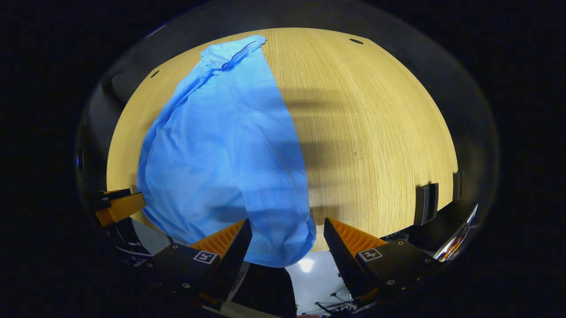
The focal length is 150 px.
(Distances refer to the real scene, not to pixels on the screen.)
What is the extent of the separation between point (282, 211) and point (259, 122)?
11.9 centimetres

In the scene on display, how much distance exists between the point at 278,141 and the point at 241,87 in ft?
0.397

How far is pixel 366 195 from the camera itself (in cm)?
14.0

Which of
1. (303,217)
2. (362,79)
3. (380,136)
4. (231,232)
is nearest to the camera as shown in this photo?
(231,232)

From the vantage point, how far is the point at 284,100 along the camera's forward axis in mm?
177

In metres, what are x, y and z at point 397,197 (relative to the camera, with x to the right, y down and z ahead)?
(0.147, 0.051, 0.135)

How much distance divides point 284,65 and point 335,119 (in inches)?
6.27

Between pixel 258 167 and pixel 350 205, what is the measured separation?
0.365ft

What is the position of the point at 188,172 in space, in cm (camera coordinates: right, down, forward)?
(-12.3, 1.4, 15.2)

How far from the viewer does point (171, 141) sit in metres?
0.158

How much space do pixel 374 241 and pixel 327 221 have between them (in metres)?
0.056

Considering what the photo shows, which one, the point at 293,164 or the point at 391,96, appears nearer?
the point at 293,164

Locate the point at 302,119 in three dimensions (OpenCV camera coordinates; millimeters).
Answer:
(23, -61, 167)

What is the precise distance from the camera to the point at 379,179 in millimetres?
143

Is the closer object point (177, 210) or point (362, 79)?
point (177, 210)

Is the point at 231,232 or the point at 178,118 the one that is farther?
the point at 178,118

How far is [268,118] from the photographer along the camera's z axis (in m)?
0.165

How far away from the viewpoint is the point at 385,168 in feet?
0.477

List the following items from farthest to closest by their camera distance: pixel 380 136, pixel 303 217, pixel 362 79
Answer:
pixel 362 79, pixel 380 136, pixel 303 217

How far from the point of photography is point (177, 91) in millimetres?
171

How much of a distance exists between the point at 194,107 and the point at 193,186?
134 millimetres

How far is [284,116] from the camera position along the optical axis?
16.7cm

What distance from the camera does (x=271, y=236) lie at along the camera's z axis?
5.24 inches
